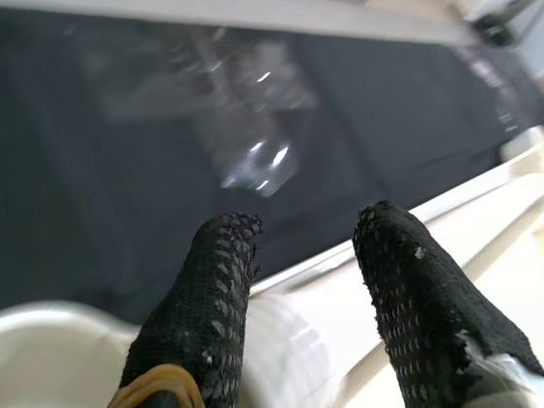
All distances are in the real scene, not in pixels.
[request] What's the as-the-crow-flies distance from the point at (x=212, y=55) to the point at (x=375, y=221)? No need to be exact.
[reply] About 6 inches.
[request] The point at (x=298, y=112) is how far from the camera? No need to be exact.
[reply] About 9 inches.
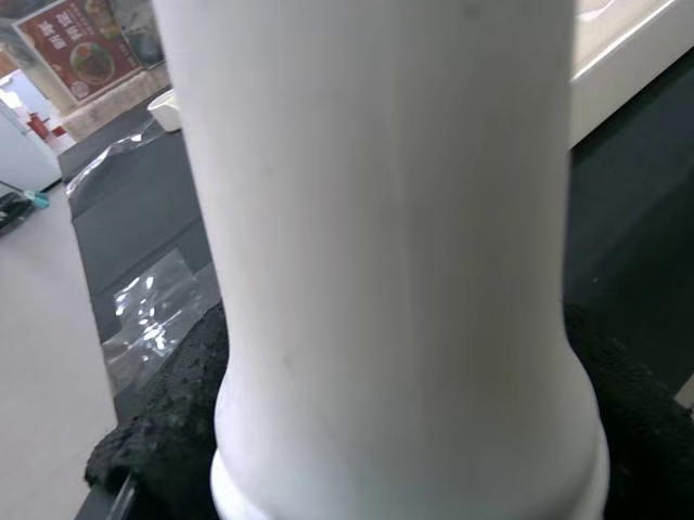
[request] What's the as-the-crow-flies distance from the point at (x=677, y=224) to the point at (x=306, y=100)? No need to be exact.
[reply] About 9 inches.
[request] The point at (x=195, y=280) is how far from the camera? No need to be exact.
[reply] About 12 inches.
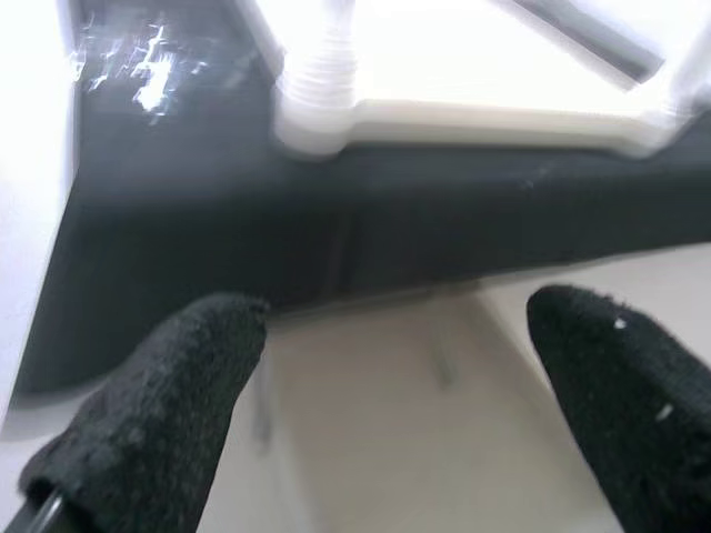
[request] What's the as-the-crow-flies distance from the point at (x=351, y=268) to the point at (x=154, y=391)? No need to be exact.
[reply] About 11 inches.
[request] The point at (x=251, y=323) is how far from the camera? No need to be exact.
[reply] About 4 inches.
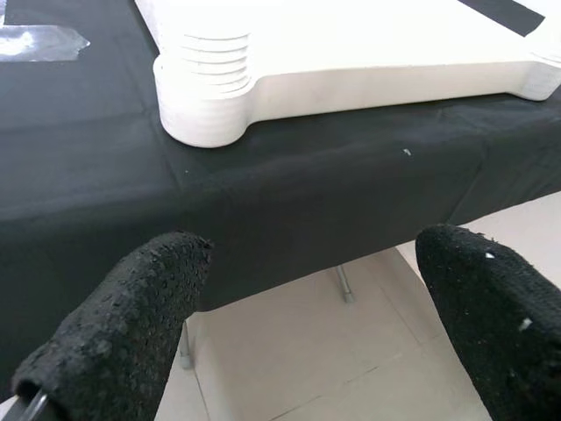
[request] What's the as-the-crow-flies distance from the point at (x=292, y=92) to the point at (x=147, y=196)? No need to be exact.
[reply] About 5 inches.
[request] The point at (x=399, y=392) is how far from the camera? No need to be exact.
[reply] About 35 inches.
